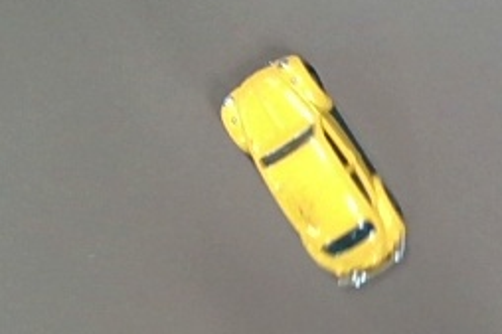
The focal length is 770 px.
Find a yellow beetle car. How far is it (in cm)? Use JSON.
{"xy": [313, 172], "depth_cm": 33.3}
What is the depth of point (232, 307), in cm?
38.3
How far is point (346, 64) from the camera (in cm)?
35.3
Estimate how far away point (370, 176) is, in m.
0.35
